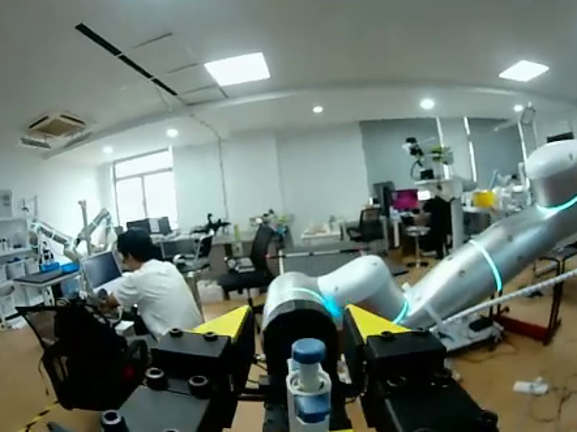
I'd like the distance from the camera to point (336, 16). Answer in metres.
=> 1.78 m
Estimate the real-world distance between point (336, 16) and point (244, 303). Answer in metres.
=> 3.14 m
More than 9.4 m between the camera and point (503, 111)?
=> No
How long would a straight line from point (103, 199) to point (86, 176) be? Answer in metres.
=> 0.69 m
From the camera's viewpoint, is point (244, 303) closer in than point (86, 176)?
=> Yes
Work out how far point (486, 174) is from the camera's viewpoint. Answer in metres.
=> 4.70 m
does point (498, 141) sit further than 2 m away from the lens
=> Yes
